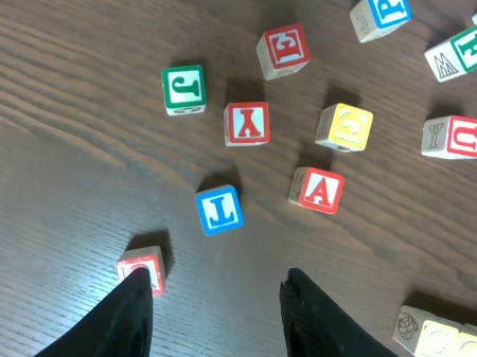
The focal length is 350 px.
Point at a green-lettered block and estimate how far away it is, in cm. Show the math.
Pixel: (182, 77)
Edges: (163, 92), (204, 88)
Apparent span = sqrt((204 - 163)**2 + (92 - 88)**2) = 41 px
Actual span ~ 3.0 cm
Distance from the camera = focal length * actual span / apparent span = 350 * 3.0 / 41 = 25.6 cm
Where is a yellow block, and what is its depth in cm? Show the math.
Pixel: (352, 120)
Edges: (345, 147), (356, 108)
Apparent span = sqrt((356 - 345)**2 + (147 - 108)**2) = 41 px
Actual span ~ 3.1 cm
Distance from the camera = focal length * actual span / apparent span = 350 * 3.1 / 41 = 26.5 cm
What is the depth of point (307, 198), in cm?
25.8
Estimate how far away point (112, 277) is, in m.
0.276
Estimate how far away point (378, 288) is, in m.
0.293
